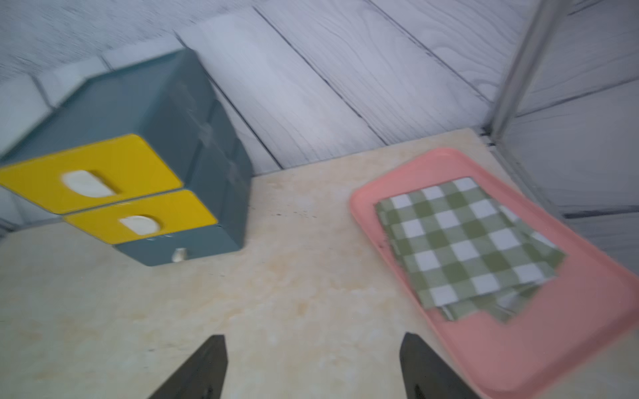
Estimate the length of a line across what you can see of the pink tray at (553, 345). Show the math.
Actual size ~ 19.7 cm
Edge pixels: (422, 309), (553, 217)
Size in the image = sqrt((553 - 422)**2 + (309 - 217)**2) = 160 px
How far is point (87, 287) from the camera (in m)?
0.408
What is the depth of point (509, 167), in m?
0.366
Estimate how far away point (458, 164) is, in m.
0.380
